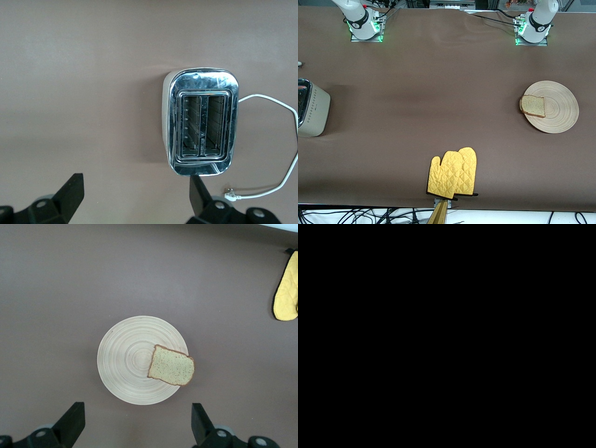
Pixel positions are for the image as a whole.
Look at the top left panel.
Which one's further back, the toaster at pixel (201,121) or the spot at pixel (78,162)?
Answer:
The farther one is the spot at pixel (78,162).
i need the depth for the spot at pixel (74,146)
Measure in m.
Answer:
About 0.592m.
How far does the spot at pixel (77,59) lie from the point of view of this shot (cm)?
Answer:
Roughly 53.4cm.
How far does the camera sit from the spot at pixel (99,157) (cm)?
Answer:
About 60.1cm.
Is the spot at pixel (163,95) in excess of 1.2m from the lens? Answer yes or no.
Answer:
no
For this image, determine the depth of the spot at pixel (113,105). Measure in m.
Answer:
The depth is 0.566m.
